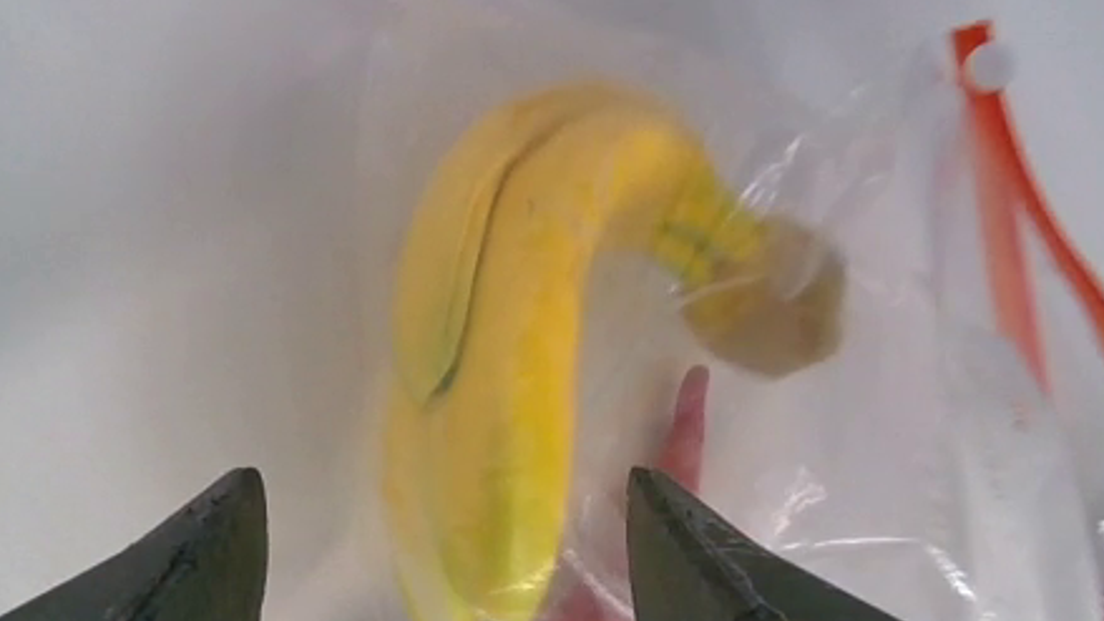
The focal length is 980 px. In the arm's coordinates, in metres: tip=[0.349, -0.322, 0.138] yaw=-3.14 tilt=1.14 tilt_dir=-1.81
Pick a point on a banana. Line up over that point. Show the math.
Banana: pixel (572, 172)
Where the gripper would land: (230, 530)
Offset right in the image ≈ 0.063 m
Offset up in the image ≈ 0.086 m
Image right, in the arm's axes = (cos(yaw), sin(yaw)) = (cos(-3.14), sin(-3.14)) = (-1.000, -0.002)
Image up, in the arm's axes = (-sin(yaw), cos(yaw)) = (0.002, -1.000)
Move = offset right · image right + offset up · image up = 0.063 · (-1.000, -0.002) + 0.086 · (0.002, -1.000) = (-0.063, -0.086) m
New position = tip + move = (0.349, -0.322) + (-0.063, -0.086) = (0.286, -0.408) m
Distance to move = √((-0.063)² + (-0.086)²) = 0.107 m
Already lined up (within 0.02 m)? 0.107 ≥ 0.02, so no
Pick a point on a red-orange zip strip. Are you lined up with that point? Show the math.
Red-orange zip strip: pixel (1009, 189)
Where the gripper would land: (230, 530)
Offset right in the image ≈ 0.352 m
Offset up in the image ≈ 0.159 m
Image right, in the arm's axes = (cos(yaw), sin(yaw)) = (cos(-3.14), sin(-3.14)) = (-1.000, -0.002)
Image up, in the arm's axes = (-sin(yaw), cos(yaw)) = (0.002, -1.000)
Move = offset right · image right + offset up · image up = 0.352 · (-1.000, -0.002) + 0.159 · (0.002, -1.000) = (-0.352, -0.160) m
New position = tip + move = (0.349, -0.322) + (-0.352, -0.160) = (-0.003, -0.482) m
Distance to move = √((-0.352)² + (-0.160)²) = 0.387 m
Lined up (within 0.02 m)? 0.387 ≥ 0.02, so no
